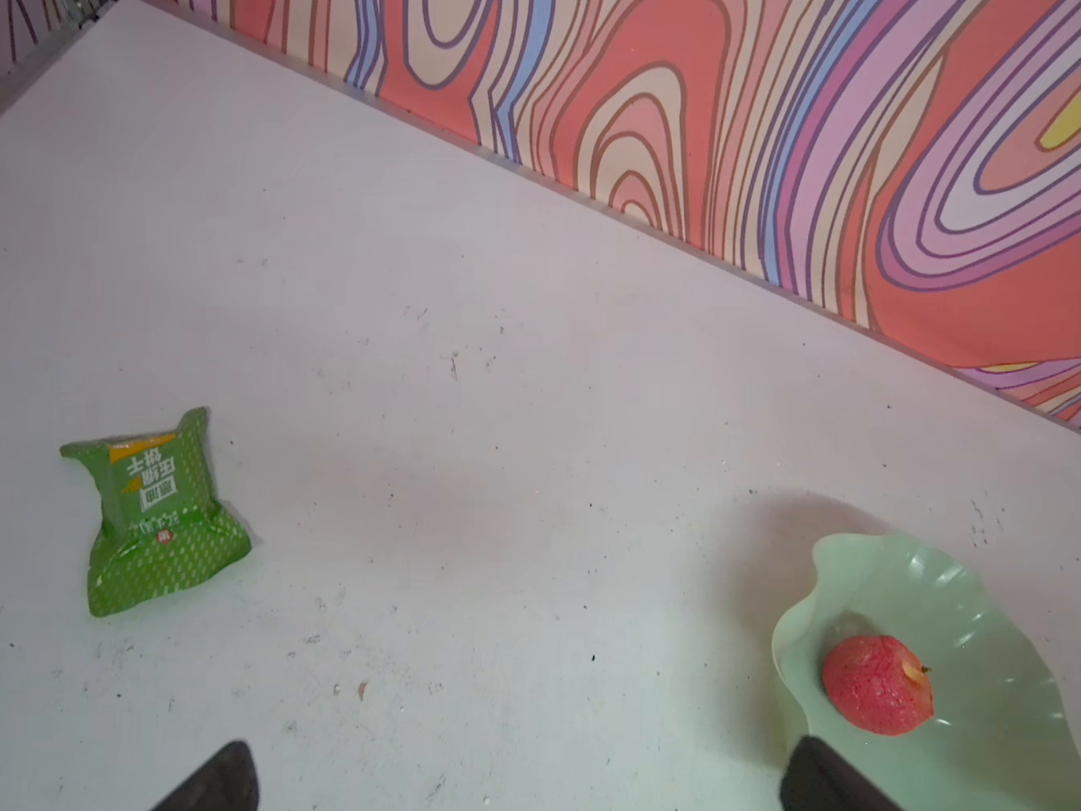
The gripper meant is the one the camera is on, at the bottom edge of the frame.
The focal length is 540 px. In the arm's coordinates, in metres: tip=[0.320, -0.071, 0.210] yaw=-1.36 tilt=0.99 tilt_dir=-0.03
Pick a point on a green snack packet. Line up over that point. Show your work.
Green snack packet: pixel (170, 536)
Going straight down, the gripper lands at: (371, 777)
Offset right in the image ≈ -0.108 m
Offset up in the image ≈ 0.098 m
Image right, in the arm's axes = (cos(yaw), sin(yaw)) = (cos(-1.36), sin(-1.36)) = (0.209, -0.978)
Image up, in the arm's axes = (-sin(yaw), cos(yaw)) = (0.978, 0.209)
Move = offset right × image right + offset up × image up = -0.108 × (0.209, -0.978) + 0.098 × (0.978, 0.209) = (0.073, 0.126) m
New position = tip + move = (0.320, -0.071) + (0.073, 0.126) = (0.393, 0.055) m
Distance to move = √(0.073² + 0.126²) = 0.146 m
Lined up already (within 0.02 m)? 0.146 ≥ 0.02, so no
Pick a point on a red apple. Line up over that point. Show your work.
Red apple: pixel (876, 683)
Going straight down, the gripper lands at: (371, 777)
Offset right in the image ≈ 0.284 m
Offset up in the image ≈ 0.042 m
Image right, in the arm's axes = (cos(yaw), sin(yaw)) = (cos(-1.36), sin(-1.36)) = (0.209, -0.978)
Image up, in the arm's axes = (-sin(yaw), cos(yaw)) = (0.978, 0.209)
Move = offset right × image right + offset up × image up = 0.284 × (0.209, -0.978) + 0.042 × (0.978, 0.209) = (0.100, -0.269) m
New position = tip + move = (0.320, -0.071) + (0.100, -0.269) = (0.420, -0.340) m
Distance to move = √(0.100² + (-0.269)²) = 0.287 m
Lined up already (within 0.02 m)? 0.287 ≥ 0.02, so no
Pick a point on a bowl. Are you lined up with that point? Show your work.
Bowl: pixel (988, 779)
Going straight down, the gripper lands at: (371, 777)
Offset right in the image ≈ 0.385 m
Offset up in the image ≈ -0.007 m
Image right, in the arm's axes = (cos(yaw), sin(yaw)) = (cos(-1.36), sin(-1.36)) = (0.209, -0.978)
Image up, in the arm's axes = (-sin(yaw), cos(yaw)) = (0.978, 0.209)
Move = offset right × image right + offset up × image up = 0.385 × (0.209, -0.978) + (-0.007) × (0.978, 0.209) = (0.074, -0.378) m
New position = tip + move = (0.320, -0.071) + (0.074, -0.378) = (0.394, -0.449) m
Distance to move = √(0.074² + (-0.378)²) = 0.385 m
Lined up (within 0.02 m)? 0.385 ≥ 0.02, so no
